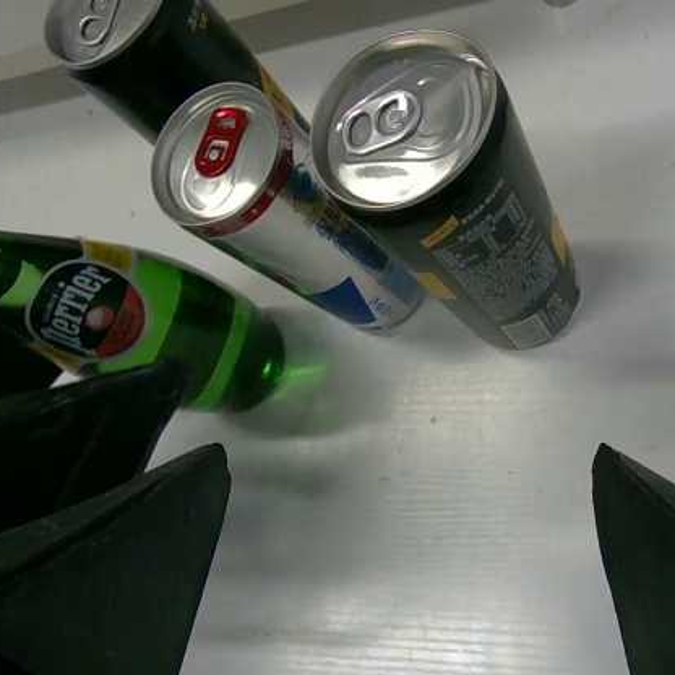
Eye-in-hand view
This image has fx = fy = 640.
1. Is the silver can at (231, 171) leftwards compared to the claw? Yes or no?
yes
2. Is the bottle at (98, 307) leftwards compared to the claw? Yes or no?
yes
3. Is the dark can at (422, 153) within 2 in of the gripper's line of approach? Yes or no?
yes
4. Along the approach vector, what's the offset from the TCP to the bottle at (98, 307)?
about 9.1 cm
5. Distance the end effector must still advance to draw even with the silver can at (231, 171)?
about 10.4 cm
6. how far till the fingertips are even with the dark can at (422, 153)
about 7.2 cm
